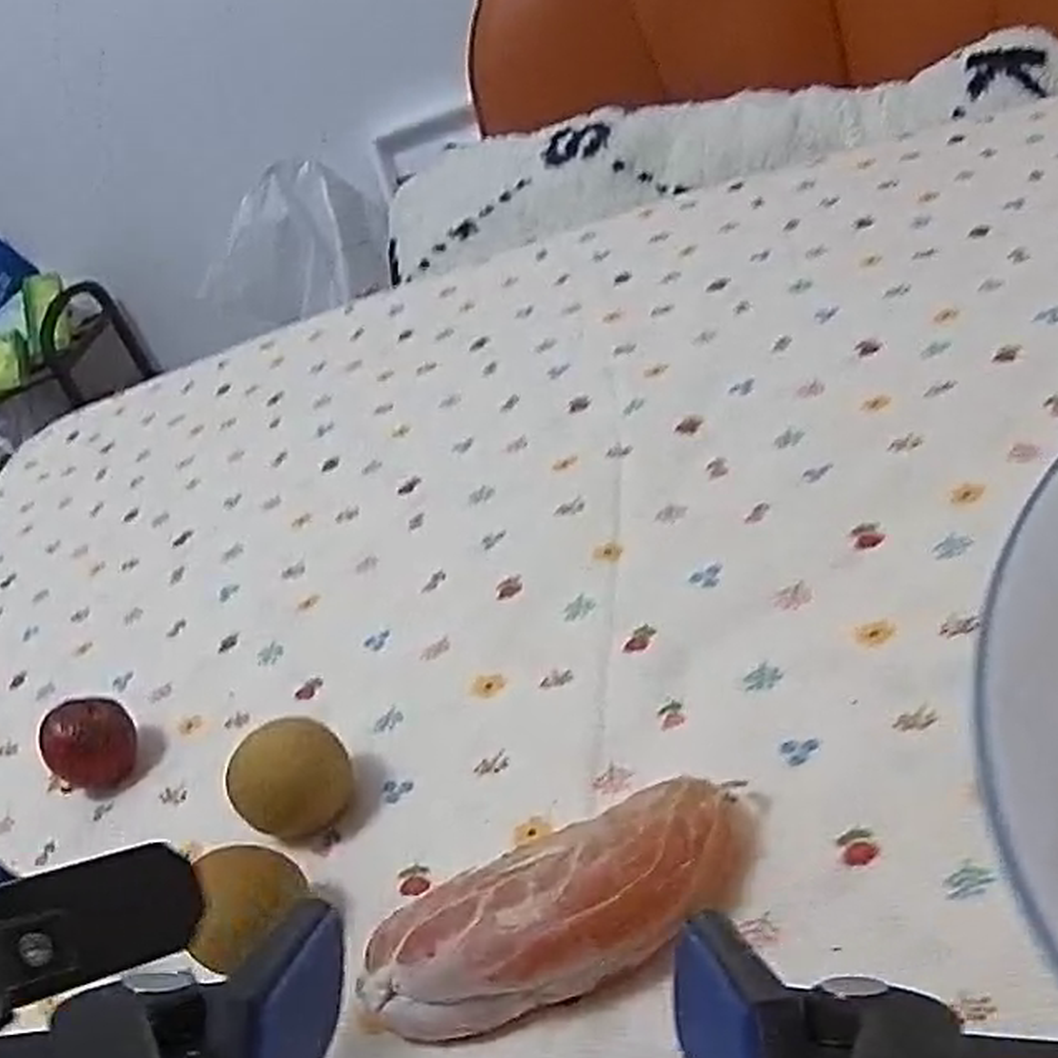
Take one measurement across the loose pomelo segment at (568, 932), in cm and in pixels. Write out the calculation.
True span ~ 2.7 cm
Edge pixels: (527, 845), (596, 990)
Apparent span = sqrt((596 - 527)**2 + (990 - 845)**2) = 161 px
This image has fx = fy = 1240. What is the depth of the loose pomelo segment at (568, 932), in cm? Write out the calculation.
Depth = focal length * true span / apparent span = 1240 * 2.7 / 161 = 20.8 cm
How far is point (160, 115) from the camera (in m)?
1.666
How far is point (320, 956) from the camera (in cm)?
12.6
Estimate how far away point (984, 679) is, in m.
0.172
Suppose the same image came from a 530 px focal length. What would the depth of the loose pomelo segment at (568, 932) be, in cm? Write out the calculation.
Depth = focal length * true span / apparent span = 530 * 2.7 / 161 = 8.9 cm
